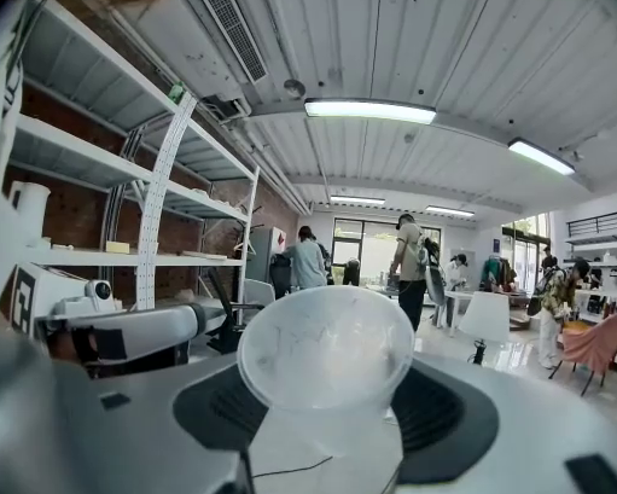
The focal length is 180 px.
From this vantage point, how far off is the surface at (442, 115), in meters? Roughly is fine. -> 1.50
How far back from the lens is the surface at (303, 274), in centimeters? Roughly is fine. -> 245
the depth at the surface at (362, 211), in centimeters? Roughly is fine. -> 540
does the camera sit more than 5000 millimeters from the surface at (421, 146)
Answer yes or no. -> no
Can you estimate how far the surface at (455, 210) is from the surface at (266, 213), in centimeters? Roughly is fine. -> 422
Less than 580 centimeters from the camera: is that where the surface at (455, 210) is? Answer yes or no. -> yes
